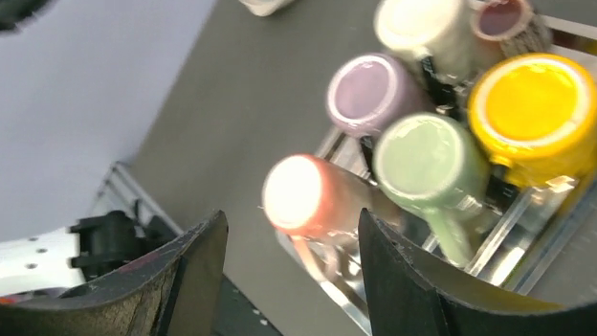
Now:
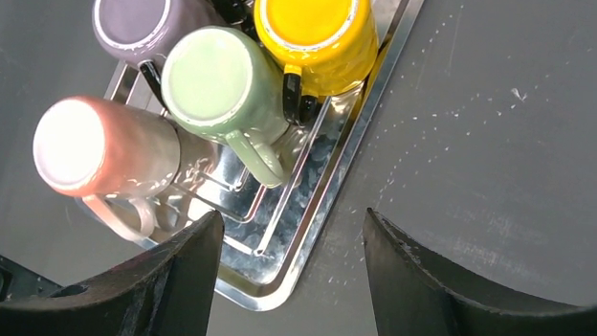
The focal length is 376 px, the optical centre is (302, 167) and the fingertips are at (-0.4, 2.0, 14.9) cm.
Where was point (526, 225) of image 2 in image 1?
out of view
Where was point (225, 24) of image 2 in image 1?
[435, 107]
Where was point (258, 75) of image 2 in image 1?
[466, 161]
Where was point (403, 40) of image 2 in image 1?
out of view
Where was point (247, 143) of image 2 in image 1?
[443, 220]
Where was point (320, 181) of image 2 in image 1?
[510, 271]
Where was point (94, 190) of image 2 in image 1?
[301, 232]
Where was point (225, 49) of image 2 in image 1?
[438, 135]
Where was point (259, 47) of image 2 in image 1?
[471, 137]
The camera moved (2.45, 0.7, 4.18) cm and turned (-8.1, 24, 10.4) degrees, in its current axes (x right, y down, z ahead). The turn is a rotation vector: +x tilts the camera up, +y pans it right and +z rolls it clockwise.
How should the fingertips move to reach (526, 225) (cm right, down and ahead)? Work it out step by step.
Match in image 1: out of view, so can't triangulate
Depth ~ 29.3 cm
Right of the camera ~ 17.7 cm
Down from the camera ~ 4.5 cm
From the fingertips = (right, down, depth) - fingertips = (17.7, 4.5, 29.3) - (-0.4, 2.0, 14.9) = (18.1, 2.5, 14.4) cm
Between the fingers? no
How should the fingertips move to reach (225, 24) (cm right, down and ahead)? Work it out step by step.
Match in image 1: (435, 107)
Lens distortion: small
With the camera's turn undone = (435, 107) rotated by (8.1, -24, -10.4) degrees = (257, 46)
Shift in x = 257 - 225 = 32 px
Pixels from centre = 257 - 302 = -45 px
Depth = (focal length * move right - pixels from centre * move ahead) / shift = (376 * 2.45 - (-45) * 4.18) / 32 = (921.2 - (-188.1)) / 32 = 1109.3 / 32 = 34.7 cm
Right of the camera = (x - centre x) * depth / focal length = (225 - 302) * 34.7 / 376 = -7.1 cm
Down from the camera = (y - centre y) * depth / focal length = (24 - 167) * 34.7 / 376 = -13.2 cm
From the fingertips = (right, down, depth) - fingertips = (-7.1, -13.2, 34.7) - (-0.4, 2.0, 14.9) = (-6.7, -15.2, 19.8) cm
Between the fingers? no
